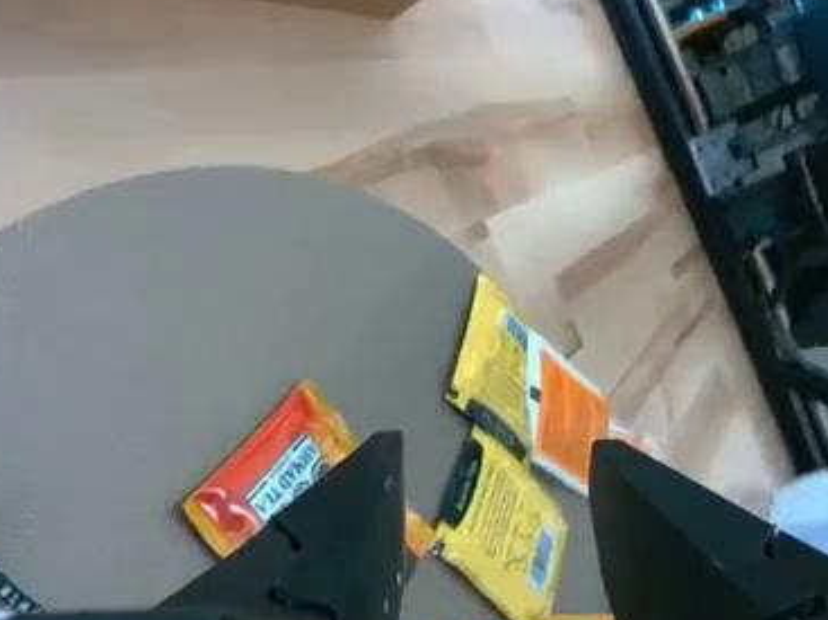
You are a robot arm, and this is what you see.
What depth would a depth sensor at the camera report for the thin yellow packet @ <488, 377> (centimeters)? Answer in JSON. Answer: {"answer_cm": 32.7}
